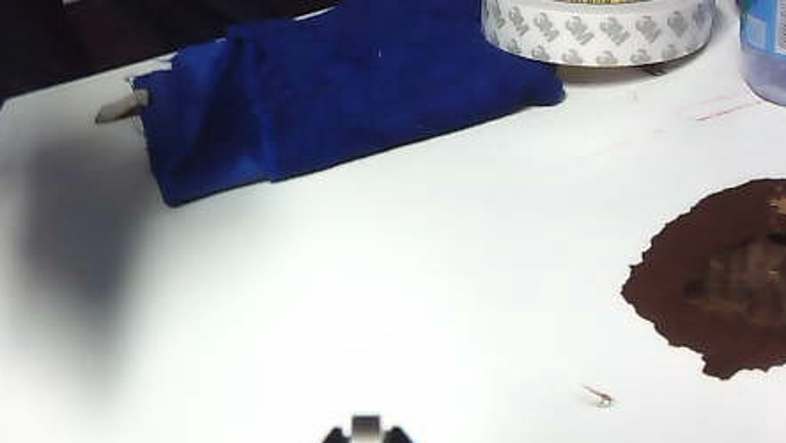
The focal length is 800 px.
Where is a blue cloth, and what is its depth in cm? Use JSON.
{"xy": [280, 100], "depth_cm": 42.9}
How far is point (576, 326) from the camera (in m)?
0.269
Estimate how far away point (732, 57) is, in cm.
39.2
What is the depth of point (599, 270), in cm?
28.9
